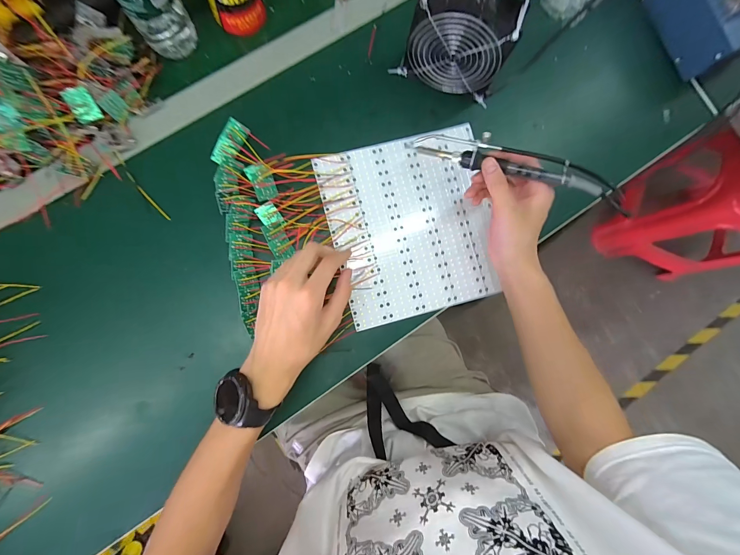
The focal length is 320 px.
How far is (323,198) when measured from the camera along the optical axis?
426 mm

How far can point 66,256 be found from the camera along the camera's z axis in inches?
15.62

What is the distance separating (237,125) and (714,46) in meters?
0.652

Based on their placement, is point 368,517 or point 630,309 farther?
point 630,309

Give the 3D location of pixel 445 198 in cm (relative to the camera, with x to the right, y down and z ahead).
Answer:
(10.5, -10.9, 44.0)

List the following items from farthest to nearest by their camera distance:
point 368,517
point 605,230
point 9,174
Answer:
point 605,230, point 9,174, point 368,517

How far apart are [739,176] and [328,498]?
1.258 metres

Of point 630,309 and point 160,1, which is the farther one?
point 630,309

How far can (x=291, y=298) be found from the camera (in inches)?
11.88

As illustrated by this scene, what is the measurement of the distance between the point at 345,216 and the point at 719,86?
0.603 m

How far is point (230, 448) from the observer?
31.7 centimetres

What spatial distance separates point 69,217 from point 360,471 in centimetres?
49.3

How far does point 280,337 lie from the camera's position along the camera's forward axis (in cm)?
30.6

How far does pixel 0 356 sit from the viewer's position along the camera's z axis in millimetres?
380

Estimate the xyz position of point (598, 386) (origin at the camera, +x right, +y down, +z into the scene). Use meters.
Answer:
(0.268, 0.127, 0.371)

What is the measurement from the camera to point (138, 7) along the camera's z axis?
360 mm

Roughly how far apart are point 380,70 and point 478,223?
10.10 inches

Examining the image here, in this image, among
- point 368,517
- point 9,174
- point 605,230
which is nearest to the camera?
point 368,517

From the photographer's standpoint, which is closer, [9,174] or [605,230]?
[9,174]

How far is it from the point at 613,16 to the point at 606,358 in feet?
3.655

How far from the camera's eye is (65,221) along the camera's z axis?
398mm

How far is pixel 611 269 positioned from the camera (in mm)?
1212

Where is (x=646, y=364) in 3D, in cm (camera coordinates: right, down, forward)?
(110.6, 34.9, 126.6)
